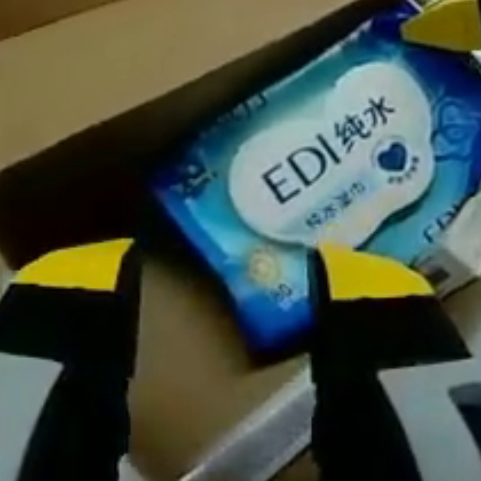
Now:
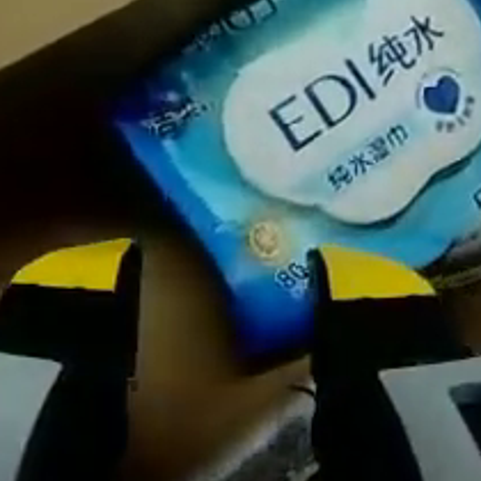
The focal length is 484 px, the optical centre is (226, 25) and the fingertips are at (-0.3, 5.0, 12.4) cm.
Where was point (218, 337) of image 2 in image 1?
[224, 341]
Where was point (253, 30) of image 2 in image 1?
[248, 119]
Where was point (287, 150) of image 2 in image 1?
[275, 203]
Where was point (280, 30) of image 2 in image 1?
[269, 116]
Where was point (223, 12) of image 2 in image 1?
[228, 105]
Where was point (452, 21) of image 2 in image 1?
[402, 99]
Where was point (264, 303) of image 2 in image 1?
[261, 314]
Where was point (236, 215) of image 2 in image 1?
[239, 251]
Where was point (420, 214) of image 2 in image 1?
[378, 246]
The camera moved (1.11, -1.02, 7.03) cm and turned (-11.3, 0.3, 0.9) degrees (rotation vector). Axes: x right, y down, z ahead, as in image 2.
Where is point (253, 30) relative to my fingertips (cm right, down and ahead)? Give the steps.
In image 1: (248, 119)
Lens distortion: small
Without the rotation = (248, 119) rotated by (11.3, -0.3, -0.9) degrees = (246, 22)
Parallax in y = 22 − 30 = -8 px, too small to triangulate
Depth ≈ 16.8 cm
Right of the camera = (x − centre x) × depth ÷ focal length = (253 − 226) × 16.8 ÷ 484 = 0.9 cm
Down from the camera = (y − centre y) × depth ÷ focal length = (30 − 25) × 16.8 ÷ 484 = 0.2 cm
Offset = (right, down, depth) − fingertips = (0.9, 0.2, 16.8) − (-0.3, 5.0, 12.4) = (1.2, -4.8, 4.4) cm
Between the fingers? no
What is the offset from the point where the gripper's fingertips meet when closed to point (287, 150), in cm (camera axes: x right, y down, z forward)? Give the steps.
In image 1: (275, 203)
Lens distortion: too large to triangulate
Depth ≈ 15.1 cm
Right of the camera = (x − centre x) × depth ÷ focal length = (287 − 226) × 15.1 ÷ 484 = 1.9 cm
Down from the camera = (y − centre y) × depth ÷ focal length = (150 − 25) × 15.1 ÷ 484 = 3.9 cm
Offset = (right, down, depth) − fingertips = (1.9, 3.9, 15.1) − (-0.3, 5.0, 12.4) = (2.2, -1.1, 2.7) cm
Between the fingers? no
